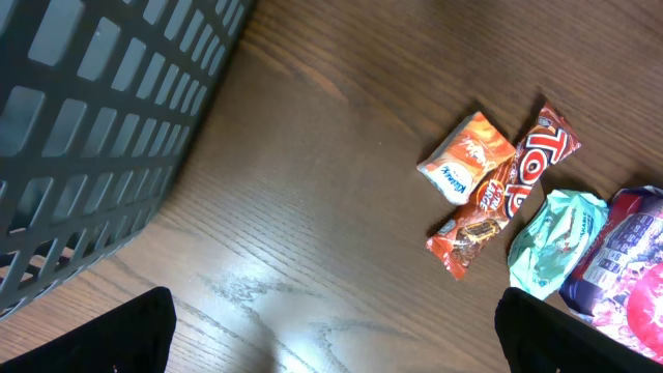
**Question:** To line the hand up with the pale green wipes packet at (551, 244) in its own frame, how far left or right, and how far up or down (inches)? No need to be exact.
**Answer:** 8 in to the right, 4 in down

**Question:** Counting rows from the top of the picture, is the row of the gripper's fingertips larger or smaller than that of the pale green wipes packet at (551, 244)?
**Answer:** larger

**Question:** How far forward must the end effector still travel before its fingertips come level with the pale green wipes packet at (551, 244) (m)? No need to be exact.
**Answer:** 0.18 m

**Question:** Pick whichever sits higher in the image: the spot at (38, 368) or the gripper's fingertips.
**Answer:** the gripper's fingertips

